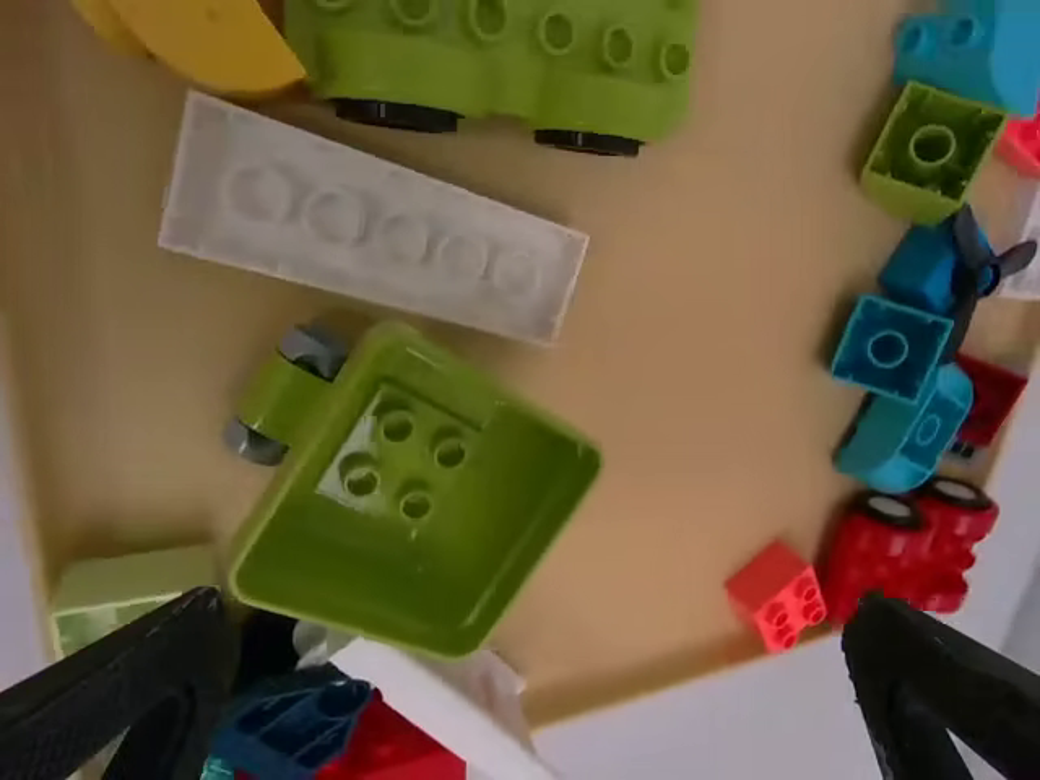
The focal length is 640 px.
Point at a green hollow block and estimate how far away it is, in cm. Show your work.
Location: (933, 147)
Opposite edges: (884, 130), (973, 176)
Apparent size = sqrt((973 - 884)^2 + (176 - 130)^2) = 100 px
Actual size ≈ 3.2 cm
Depth = focal length * actual size / apparent size = 640 * 3.2 / 100 = 20.5 cm
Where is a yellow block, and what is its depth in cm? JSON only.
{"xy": [221, 44], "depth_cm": 10.8}
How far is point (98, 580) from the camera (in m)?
0.145
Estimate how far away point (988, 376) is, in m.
0.269
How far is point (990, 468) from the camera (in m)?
0.321
